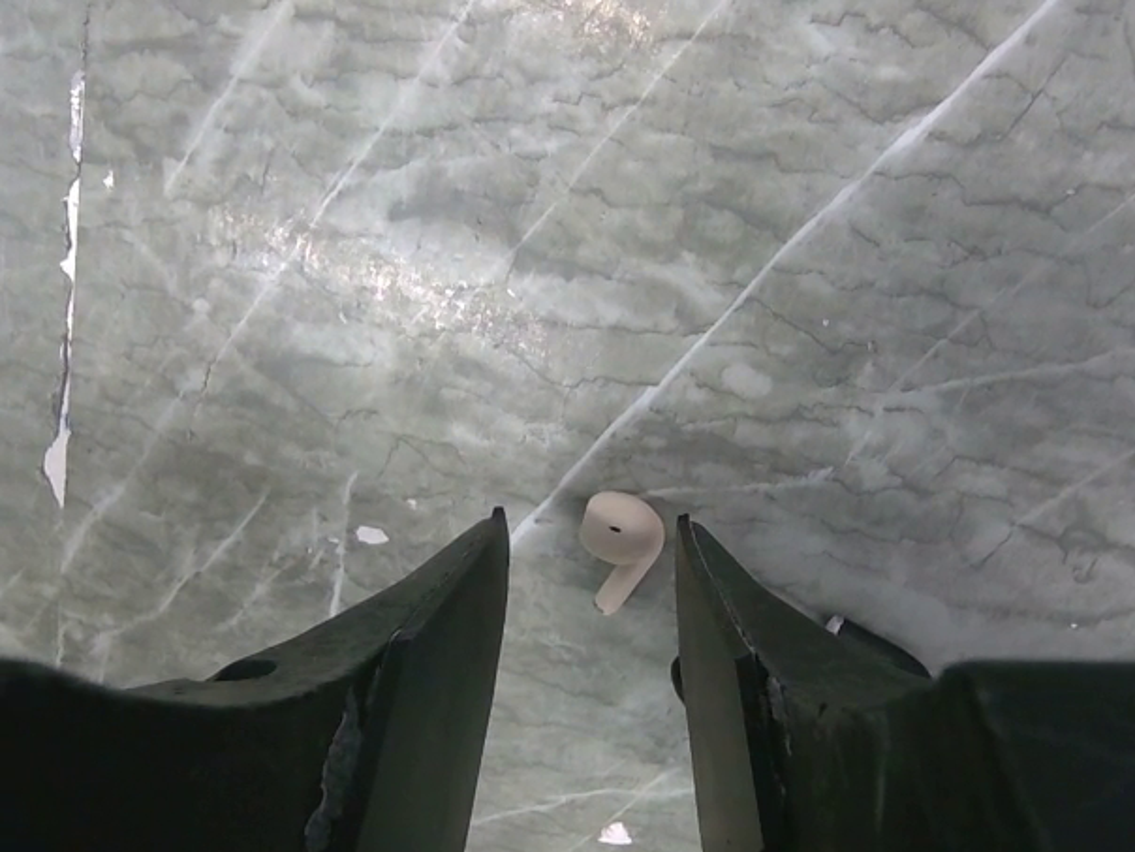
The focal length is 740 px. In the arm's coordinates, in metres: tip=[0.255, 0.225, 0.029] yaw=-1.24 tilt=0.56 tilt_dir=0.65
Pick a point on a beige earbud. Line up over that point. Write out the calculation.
Beige earbud: pixel (621, 527)
Going straight down, the gripper lands at: (606, 504)
Error right in the picture ≈ 0.004 m
Error up in the picture ≈ -0.004 m
Picture right, in the arm's axes = (cos(yaw), sin(yaw)) = (cos(-1.24), sin(-1.24)) = (0.325, -0.946)
Picture up, in the arm's axes = (-sin(yaw), cos(yaw)) = (0.946, 0.325)
Move = error right * picture right + error up * picture up = 0.004 * (0.325, -0.946) + (-0.004) * (0.946, 0.325) = (-0.002, -0.005) m
Target = tip + move = (0.255, 0.225) + (-0.002, -0.005) = (0.253, 0.220) m
Distance to move = sqrt((-0.002)^2 + (-0.005)^2) = 0.005 m
Lined up already (within 0.02 m)? 0.005 < 0.02, so yes
